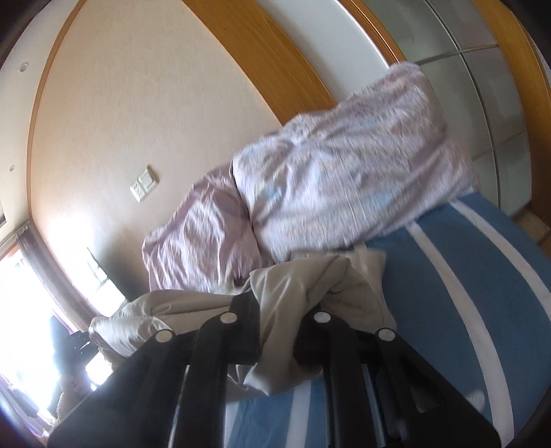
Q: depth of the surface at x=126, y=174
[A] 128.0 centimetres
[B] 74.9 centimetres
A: B
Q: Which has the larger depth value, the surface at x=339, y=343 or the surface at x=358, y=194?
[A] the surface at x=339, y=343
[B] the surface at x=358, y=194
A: B
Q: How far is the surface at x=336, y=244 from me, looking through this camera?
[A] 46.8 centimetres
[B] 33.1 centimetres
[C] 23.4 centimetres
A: A
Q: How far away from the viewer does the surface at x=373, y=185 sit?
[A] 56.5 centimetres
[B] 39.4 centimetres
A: B
